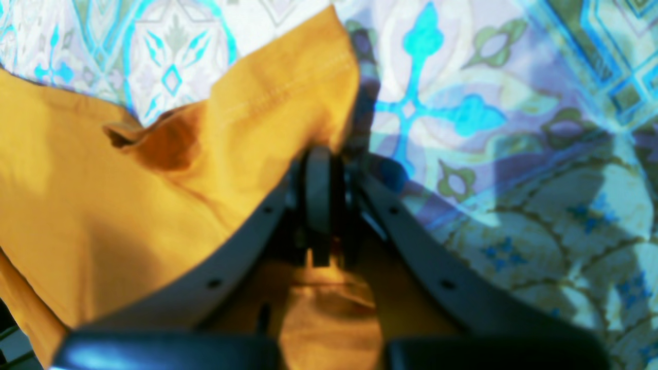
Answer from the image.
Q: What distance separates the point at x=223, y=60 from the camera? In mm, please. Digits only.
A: 148
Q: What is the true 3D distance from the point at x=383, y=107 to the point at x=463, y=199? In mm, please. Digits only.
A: 47
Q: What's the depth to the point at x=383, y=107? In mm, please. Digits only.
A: 113
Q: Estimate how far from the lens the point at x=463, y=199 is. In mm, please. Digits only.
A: 106
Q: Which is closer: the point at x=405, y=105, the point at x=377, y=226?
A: point at x=377, y=226
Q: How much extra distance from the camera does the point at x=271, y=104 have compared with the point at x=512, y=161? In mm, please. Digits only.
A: 23
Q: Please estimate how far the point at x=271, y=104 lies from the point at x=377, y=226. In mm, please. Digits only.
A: 72
